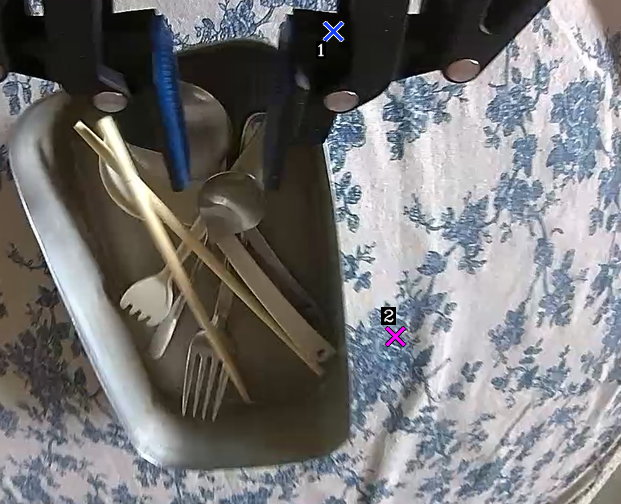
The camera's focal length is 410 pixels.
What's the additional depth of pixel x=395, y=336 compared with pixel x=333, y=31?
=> 172mm
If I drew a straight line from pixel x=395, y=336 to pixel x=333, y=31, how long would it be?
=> 202mm
